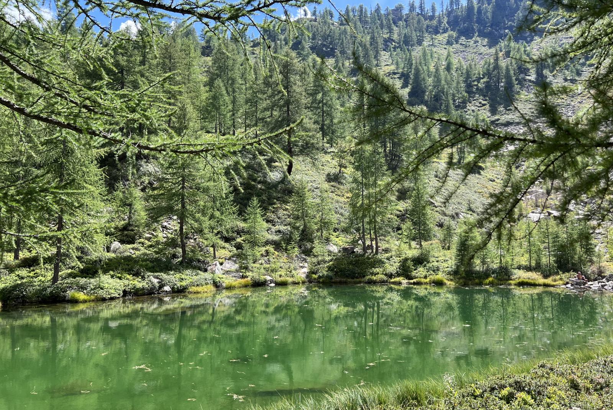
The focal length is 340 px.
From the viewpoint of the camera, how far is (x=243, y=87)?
4522cm

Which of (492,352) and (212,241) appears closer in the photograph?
(492,352)

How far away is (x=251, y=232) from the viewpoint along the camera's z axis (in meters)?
28.6

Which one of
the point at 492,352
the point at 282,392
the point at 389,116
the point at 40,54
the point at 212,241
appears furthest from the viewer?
the point at 212,241

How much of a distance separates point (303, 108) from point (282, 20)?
3570 centimetres

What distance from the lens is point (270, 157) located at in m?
39.8

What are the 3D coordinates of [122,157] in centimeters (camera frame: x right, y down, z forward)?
(-1778, -463, 3312)

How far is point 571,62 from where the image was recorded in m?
3.87

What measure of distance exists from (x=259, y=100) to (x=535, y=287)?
34918 millimetres

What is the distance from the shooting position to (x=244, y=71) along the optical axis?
50188mm

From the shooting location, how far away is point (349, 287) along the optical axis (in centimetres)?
2492

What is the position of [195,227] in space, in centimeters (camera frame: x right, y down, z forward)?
(-812, 167, 2525)

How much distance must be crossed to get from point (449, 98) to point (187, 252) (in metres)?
67.8

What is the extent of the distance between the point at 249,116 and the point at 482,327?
37698mm

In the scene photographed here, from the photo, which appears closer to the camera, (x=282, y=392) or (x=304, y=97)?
(x=282, y=392)

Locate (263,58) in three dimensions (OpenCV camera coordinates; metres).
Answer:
(-0.48, -1.67, 3.90)

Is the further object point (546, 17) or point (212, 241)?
point (212, 241)

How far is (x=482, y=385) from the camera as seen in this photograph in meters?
5.48

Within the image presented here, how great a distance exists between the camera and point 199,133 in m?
3.51

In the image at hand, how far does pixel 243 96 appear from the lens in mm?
43188

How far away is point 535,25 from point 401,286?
2436 cm

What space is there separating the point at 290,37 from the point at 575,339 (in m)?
12.8

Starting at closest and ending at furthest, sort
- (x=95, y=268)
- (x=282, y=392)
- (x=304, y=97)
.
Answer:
(x=282, y=392)
(x=95, y=268)
(x=304, y=97)
